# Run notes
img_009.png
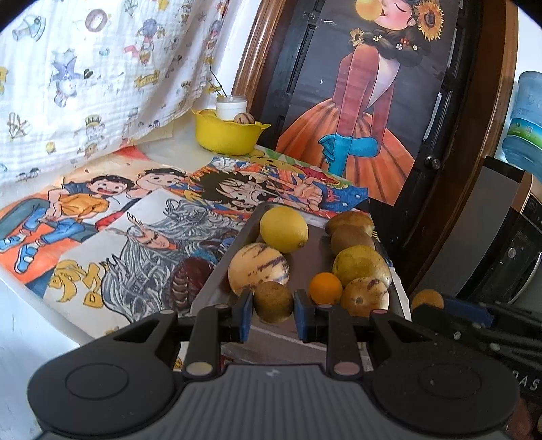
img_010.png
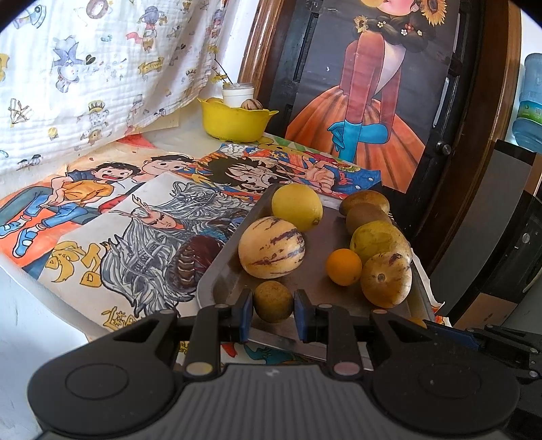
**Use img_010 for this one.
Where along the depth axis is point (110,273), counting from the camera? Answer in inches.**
Its depth is about 6.0 inches.

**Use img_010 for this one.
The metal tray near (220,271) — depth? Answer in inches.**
Around 7.2 inches.

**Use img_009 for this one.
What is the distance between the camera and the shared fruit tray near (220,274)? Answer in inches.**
8.8 inches from the camera.

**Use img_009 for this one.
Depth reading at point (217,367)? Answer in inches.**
Roughly 2.4 inches from the viewpoint.

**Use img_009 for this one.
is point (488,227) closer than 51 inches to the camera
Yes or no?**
Yes

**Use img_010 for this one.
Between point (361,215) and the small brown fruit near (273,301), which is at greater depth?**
I think point (361,215).

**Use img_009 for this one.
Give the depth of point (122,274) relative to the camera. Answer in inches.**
Roughly 7.4 inches from the viewpoint.

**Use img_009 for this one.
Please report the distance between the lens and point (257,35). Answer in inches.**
About 23.9 inches from the camera.

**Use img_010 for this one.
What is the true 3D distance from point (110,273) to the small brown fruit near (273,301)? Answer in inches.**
Around 4.7 inches, point to point.

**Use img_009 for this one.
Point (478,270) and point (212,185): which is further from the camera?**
Point (478,270) is further away.

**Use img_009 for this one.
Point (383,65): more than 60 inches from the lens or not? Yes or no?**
No

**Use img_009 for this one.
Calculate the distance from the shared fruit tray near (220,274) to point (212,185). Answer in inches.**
That's roughly 10.0 inches.

